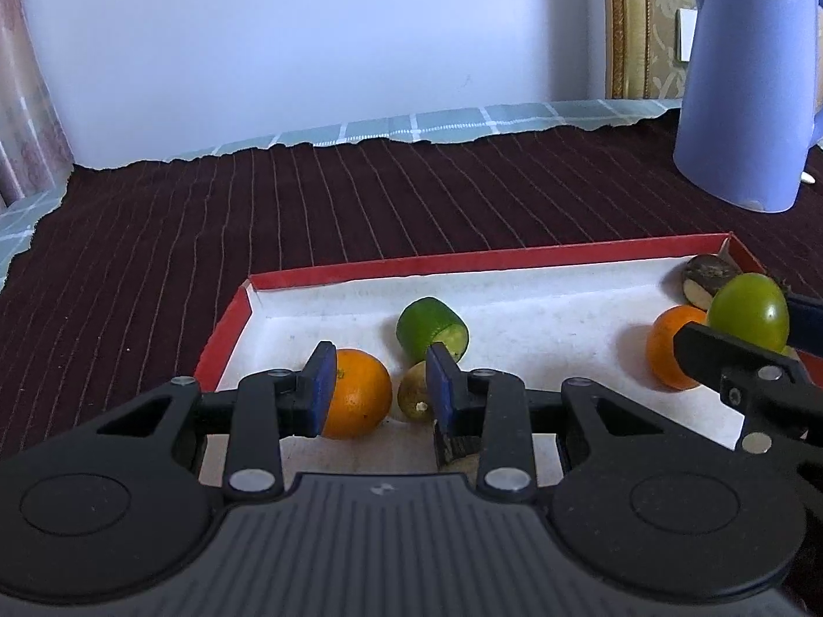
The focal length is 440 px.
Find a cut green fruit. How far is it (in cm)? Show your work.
Location: (425, 321)
Edge pixels: (395, 330), (466, 328)
Size in the image = √((466 - 395)² + (330 - 328)²) = 71 px
Actual size ≈ 3.5 cm
Depth = focal length × actual size / size in the image = 440 × 3.5 / 71 = 21.7 cm
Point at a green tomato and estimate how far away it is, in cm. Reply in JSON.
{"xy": [749, 308], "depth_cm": 9.5}
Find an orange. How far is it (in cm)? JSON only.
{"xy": [361, 403], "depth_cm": 17.8}
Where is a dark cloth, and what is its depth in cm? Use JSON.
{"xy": [124, 282], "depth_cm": 32.0}
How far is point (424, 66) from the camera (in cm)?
71.5
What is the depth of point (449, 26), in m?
0.666
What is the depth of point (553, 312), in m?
0.232
